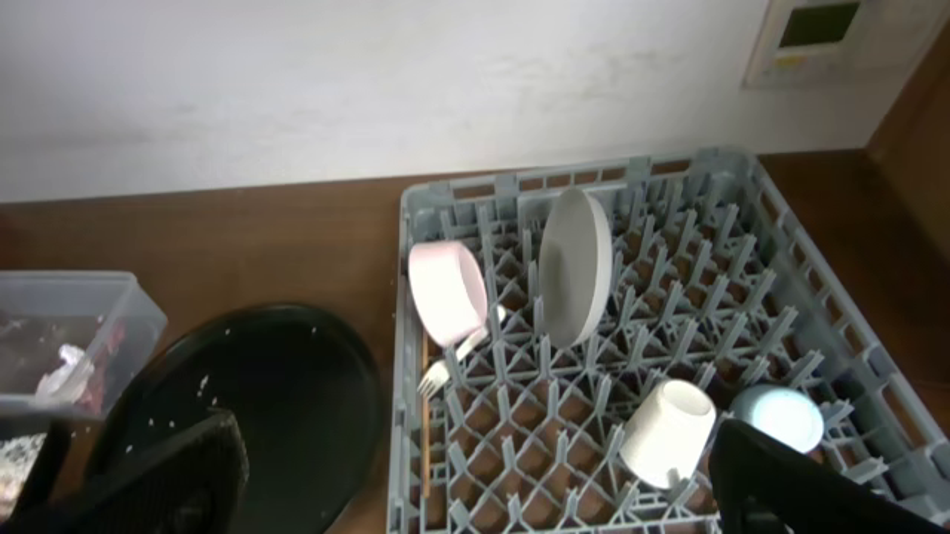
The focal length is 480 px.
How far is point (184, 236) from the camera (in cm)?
84.1
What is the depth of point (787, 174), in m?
0.766
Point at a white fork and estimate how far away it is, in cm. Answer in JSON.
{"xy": [437, 377], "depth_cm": 57.3}
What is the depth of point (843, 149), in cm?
78.6
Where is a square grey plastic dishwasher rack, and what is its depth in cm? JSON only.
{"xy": [720, 340], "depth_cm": 56.7}
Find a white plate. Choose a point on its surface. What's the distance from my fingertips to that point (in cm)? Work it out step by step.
Where the fingertips would meet: at (469, 443), depth ~ 9.5 cm
White plate: at (575, 242), depth ~ 56.3 cm
Forward = object depth - fingertip depth = 56.3 - 9.5 = 46.8 cm
Right of the fingertips ~ 12.2 cm
Down from the fingertips ~ -6.3 cm
Distance = sqrt(forward**2 + right**2 + down**2) = sqrt(46.8**2 + 12.2**2 + (-6.3)**2) = 48.8 cm
